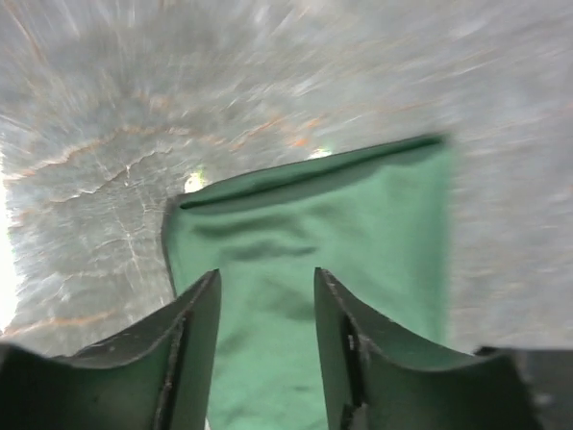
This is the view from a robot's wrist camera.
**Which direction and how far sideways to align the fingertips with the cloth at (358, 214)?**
right: 73 mm

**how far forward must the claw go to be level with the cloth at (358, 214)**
128 mm

